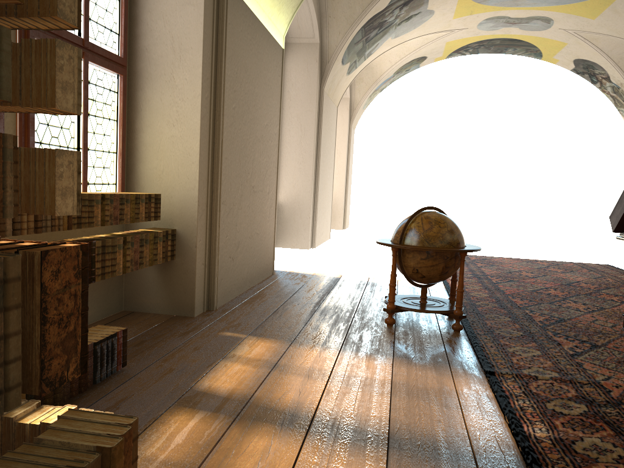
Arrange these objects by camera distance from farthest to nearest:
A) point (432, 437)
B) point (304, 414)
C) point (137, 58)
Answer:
point (137, 58) > point (304, 414) > point (432, 437)

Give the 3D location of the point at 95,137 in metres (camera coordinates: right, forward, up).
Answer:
(-2.27, 5.67, 1.13)

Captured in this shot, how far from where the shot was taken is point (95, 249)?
469cm

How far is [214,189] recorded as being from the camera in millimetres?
6617

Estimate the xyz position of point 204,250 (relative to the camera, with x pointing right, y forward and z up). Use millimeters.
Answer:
(-1304, 6551, -72)

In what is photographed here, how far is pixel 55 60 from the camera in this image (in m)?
2.07

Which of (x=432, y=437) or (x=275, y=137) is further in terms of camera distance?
(x=275, y=137)

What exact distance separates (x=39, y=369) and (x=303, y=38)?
12797 mm

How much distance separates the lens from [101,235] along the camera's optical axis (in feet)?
16.9

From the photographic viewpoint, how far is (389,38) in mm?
16424

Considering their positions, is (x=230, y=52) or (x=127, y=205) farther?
(x=230, y=52)

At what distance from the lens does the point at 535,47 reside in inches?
808

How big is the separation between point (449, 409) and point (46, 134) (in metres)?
4.17

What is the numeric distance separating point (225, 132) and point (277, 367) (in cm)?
327

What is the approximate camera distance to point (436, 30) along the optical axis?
705 inches

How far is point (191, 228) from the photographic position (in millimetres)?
6287

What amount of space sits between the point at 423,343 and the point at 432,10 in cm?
1295

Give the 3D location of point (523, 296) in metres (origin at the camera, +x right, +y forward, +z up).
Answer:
(3.43, 8.77, -0.84)

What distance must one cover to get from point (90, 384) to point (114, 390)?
18 cm

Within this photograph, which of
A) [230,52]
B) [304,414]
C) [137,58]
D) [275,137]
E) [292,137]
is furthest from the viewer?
[292,137]

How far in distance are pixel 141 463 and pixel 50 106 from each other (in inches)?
78.2

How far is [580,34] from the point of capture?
59.3ft
